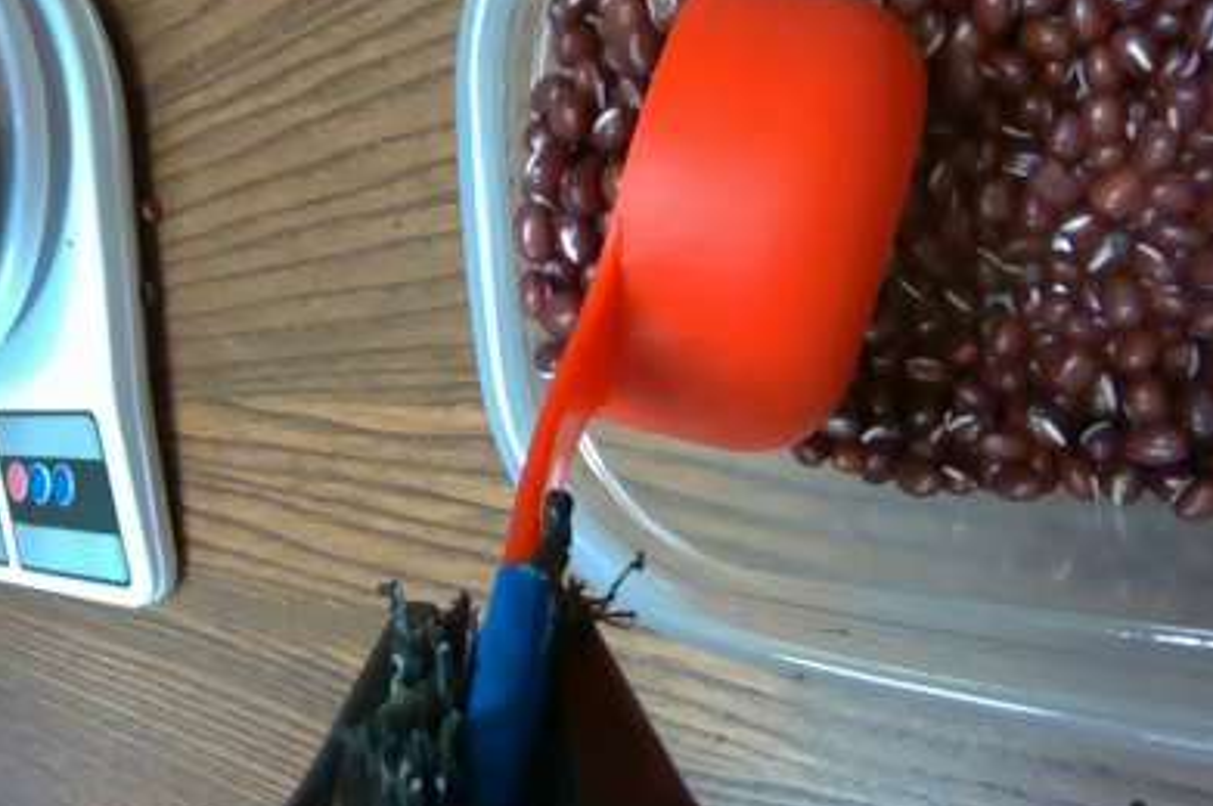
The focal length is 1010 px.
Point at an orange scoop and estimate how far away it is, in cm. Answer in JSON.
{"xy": [711, 351], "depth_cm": 11.6}
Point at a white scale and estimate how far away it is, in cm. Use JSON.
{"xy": [23, 432], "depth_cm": 32.4}
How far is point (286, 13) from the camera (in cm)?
27.4
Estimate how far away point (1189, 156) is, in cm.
13.3
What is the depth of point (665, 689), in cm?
21.4
